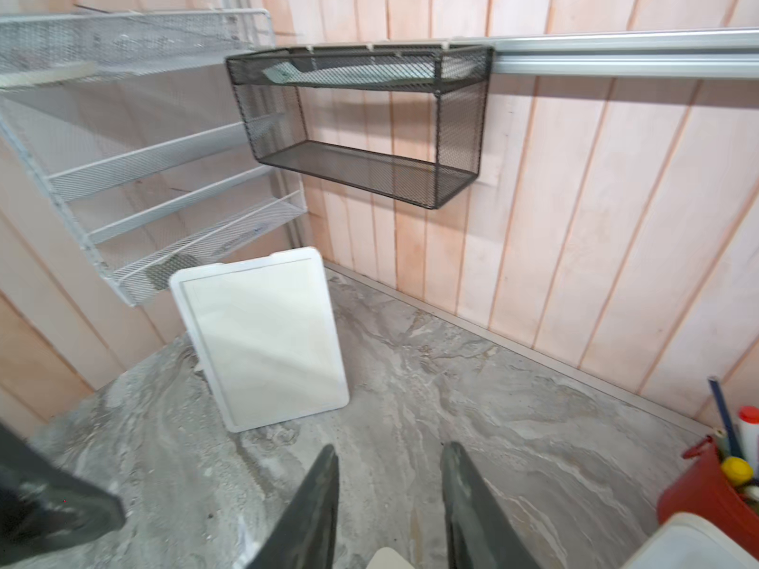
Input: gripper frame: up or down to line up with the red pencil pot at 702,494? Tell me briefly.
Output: The gripper should go down.
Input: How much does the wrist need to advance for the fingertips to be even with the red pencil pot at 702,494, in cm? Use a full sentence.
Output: The forward offset of the red pencil pot at 702,494 from the gripper's fingertips along the approach axis is 11.3 cm.
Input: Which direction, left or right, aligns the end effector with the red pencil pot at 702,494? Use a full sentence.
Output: To bring the tool in line with the red pencil pot at 702,494, nudge it right.
